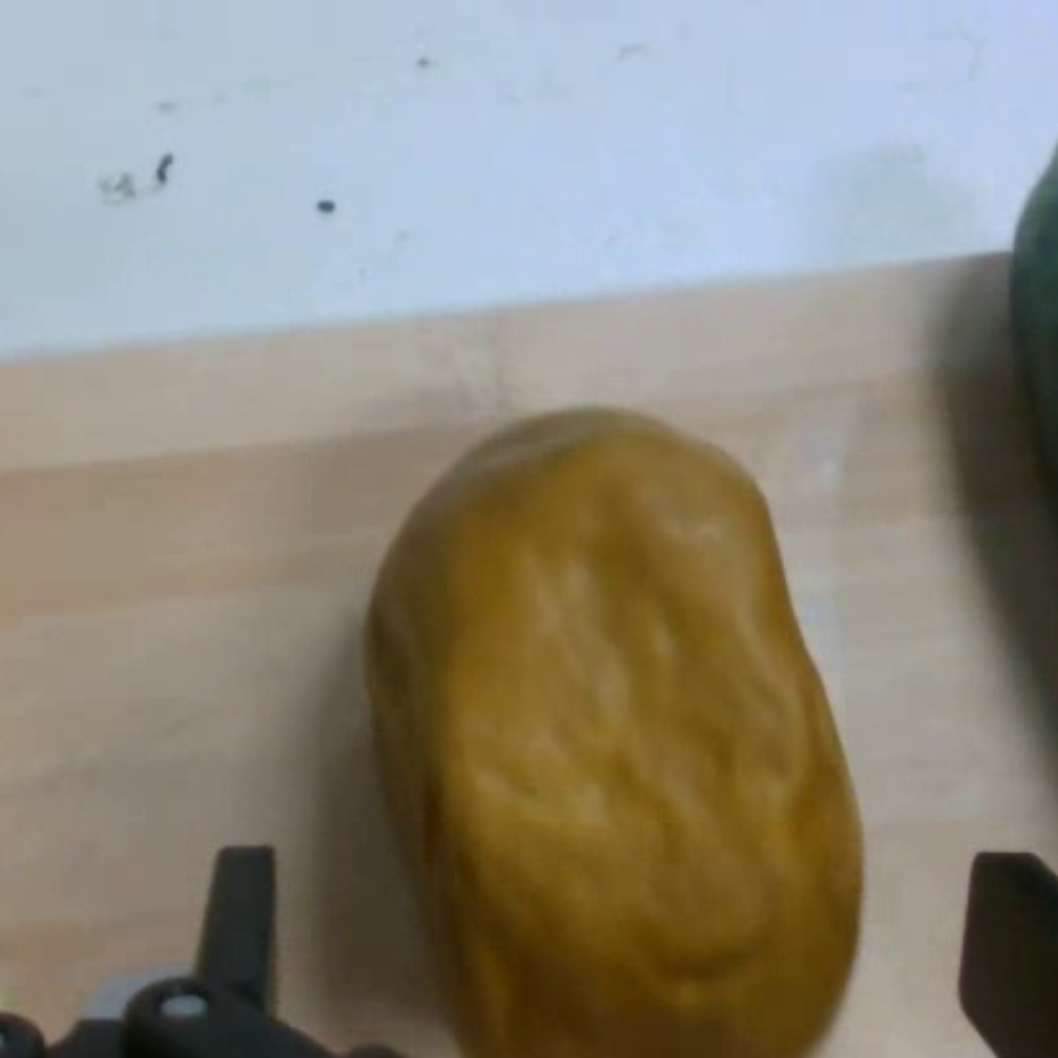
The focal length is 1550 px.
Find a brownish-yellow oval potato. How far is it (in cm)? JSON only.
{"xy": [617, 771], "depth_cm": 20.6}
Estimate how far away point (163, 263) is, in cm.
29.5
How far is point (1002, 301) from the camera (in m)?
0.29
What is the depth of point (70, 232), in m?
0.30
